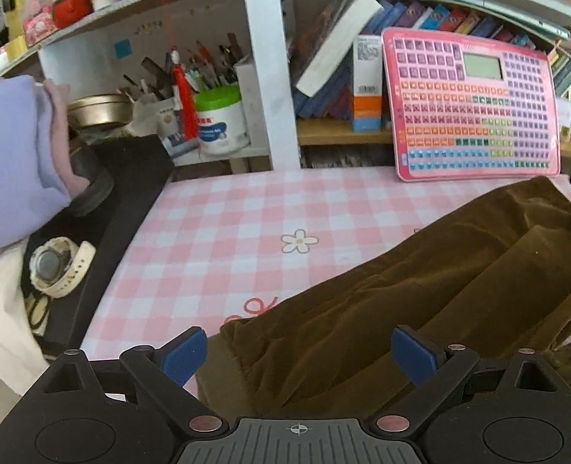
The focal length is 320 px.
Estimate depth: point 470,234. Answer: about 12.0 inches
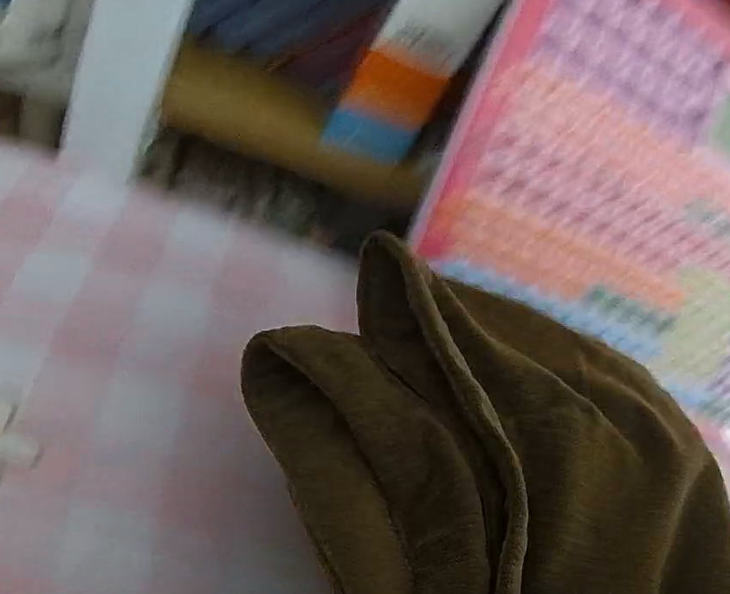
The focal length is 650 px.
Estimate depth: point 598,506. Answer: about 5.9 inches
